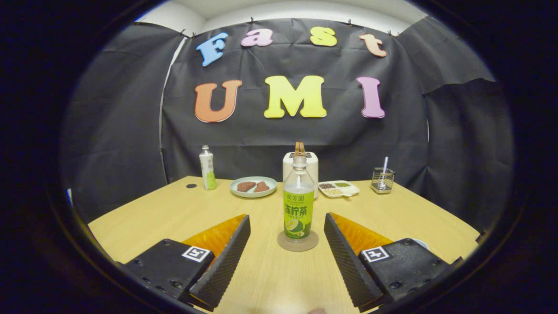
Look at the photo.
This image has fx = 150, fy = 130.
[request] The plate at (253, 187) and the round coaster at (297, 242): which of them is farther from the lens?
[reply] the plate
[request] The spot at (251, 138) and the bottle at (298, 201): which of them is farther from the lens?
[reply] the spot at (251, 138)
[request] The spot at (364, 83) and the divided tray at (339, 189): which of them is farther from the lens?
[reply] the spot at (364, 83)
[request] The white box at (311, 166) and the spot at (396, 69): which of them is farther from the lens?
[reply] the spot at (396, 69)
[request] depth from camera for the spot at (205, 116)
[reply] around 80.3 centimeters
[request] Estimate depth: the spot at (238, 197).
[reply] around 55.6 centimeters
